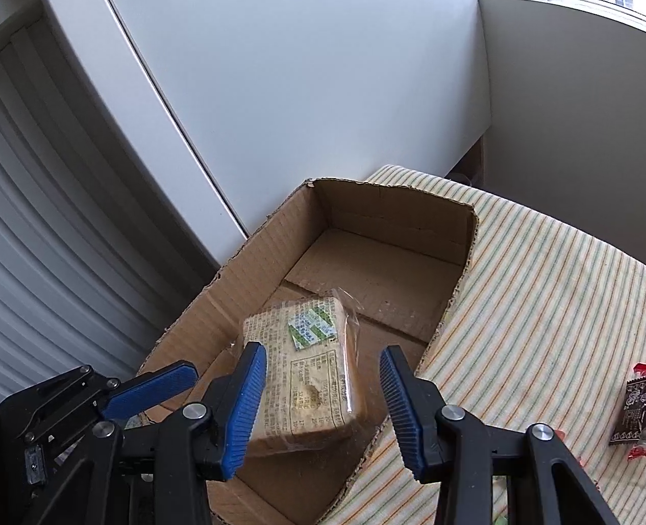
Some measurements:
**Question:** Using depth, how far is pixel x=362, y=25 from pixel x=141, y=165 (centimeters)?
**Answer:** 28 centimeters

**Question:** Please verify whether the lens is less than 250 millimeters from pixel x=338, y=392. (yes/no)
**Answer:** Yes

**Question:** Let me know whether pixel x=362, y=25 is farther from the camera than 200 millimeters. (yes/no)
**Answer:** Yes

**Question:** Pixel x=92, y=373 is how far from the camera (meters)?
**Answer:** 0.14 meters

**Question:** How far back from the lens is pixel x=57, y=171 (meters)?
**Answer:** 0.24 meters

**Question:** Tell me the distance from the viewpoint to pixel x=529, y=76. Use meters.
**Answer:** 0.45 meters

